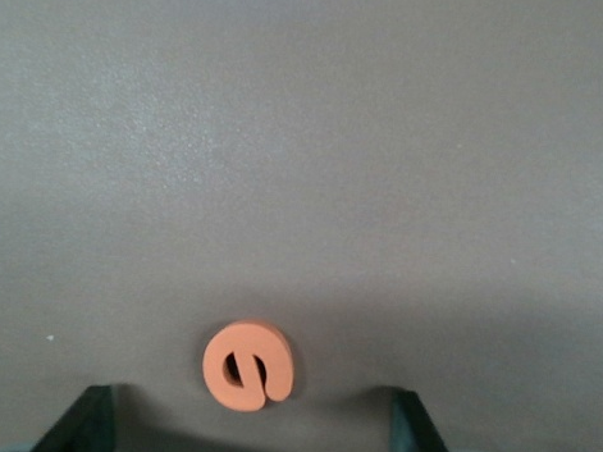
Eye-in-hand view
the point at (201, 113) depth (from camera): 0.15 m
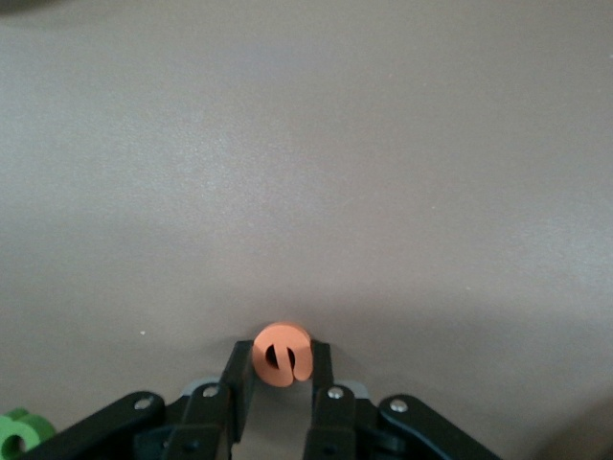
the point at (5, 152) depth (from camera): 0.17 m
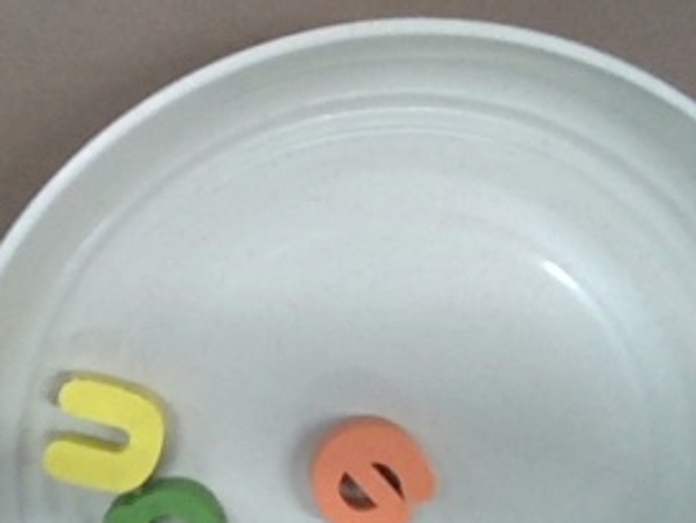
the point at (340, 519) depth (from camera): 0.22 m
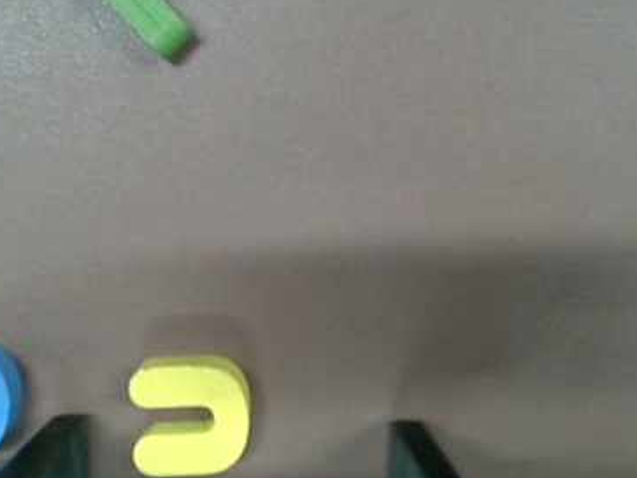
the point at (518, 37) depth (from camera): 0.14 m
